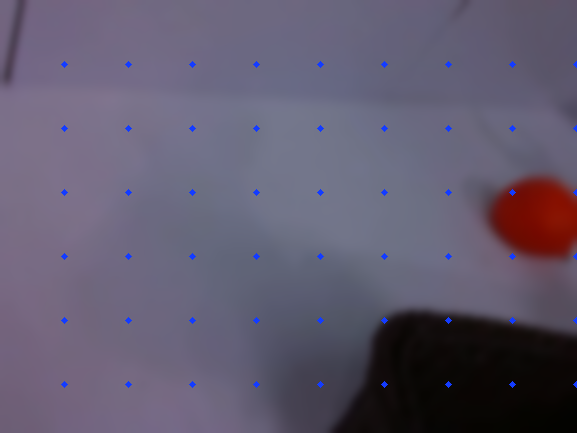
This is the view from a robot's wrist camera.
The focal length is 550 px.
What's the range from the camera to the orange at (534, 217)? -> About 46.4 cm.
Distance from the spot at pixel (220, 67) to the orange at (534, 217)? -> About 28.7 cm.
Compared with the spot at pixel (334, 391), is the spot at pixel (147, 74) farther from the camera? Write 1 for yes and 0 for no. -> 1
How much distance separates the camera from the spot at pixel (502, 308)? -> About 44.2 cm.
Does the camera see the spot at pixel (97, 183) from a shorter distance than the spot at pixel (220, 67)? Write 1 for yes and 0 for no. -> 1
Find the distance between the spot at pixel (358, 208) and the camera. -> About 44.1 cm.
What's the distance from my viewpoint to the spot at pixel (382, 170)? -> About 49.0 cm.
